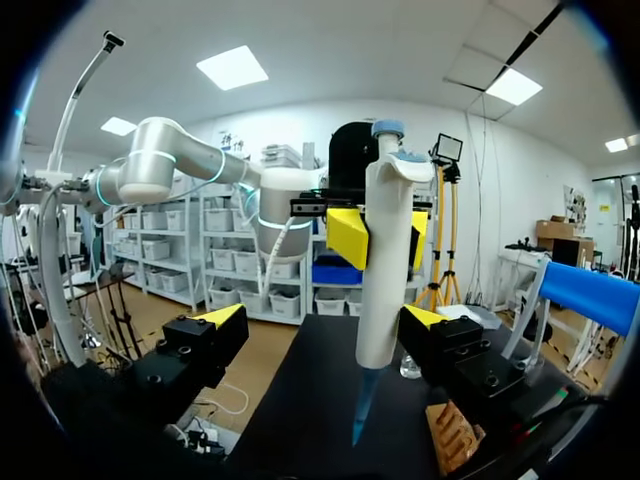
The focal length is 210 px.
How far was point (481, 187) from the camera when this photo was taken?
210.4 centimetres

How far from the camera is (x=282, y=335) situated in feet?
5.990

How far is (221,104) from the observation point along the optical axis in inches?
87.21

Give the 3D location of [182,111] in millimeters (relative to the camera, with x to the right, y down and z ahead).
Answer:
(-2035, -1750, 2147)

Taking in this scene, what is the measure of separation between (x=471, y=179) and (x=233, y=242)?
310.3 cm

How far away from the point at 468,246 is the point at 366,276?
269.3 cm

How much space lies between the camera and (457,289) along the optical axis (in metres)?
1.801

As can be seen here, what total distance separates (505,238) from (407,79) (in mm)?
2359

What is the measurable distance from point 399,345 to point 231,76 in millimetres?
2534

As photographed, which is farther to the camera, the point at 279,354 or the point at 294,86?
the point at 294,86

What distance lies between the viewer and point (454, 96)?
1.782 m

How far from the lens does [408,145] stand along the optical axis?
2202mm

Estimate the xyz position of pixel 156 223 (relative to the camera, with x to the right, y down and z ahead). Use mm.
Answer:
(-2309, -135, 2235)

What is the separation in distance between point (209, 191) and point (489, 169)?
11.314ft

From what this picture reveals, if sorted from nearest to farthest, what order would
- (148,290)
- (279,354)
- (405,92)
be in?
(279,354), (405,92), (148,290)

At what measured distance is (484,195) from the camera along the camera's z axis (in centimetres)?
210.3

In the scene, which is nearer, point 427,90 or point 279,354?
point 279,354

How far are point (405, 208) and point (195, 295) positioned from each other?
2.737 meters

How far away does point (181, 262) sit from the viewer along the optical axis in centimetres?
233.0

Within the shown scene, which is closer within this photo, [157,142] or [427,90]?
[157,142]

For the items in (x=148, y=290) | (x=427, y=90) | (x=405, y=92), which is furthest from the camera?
(x=148, y=290)

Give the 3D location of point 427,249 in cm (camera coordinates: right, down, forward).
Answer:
(114.3, 17.9, 213.7)

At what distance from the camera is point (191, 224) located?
2369 millimetres
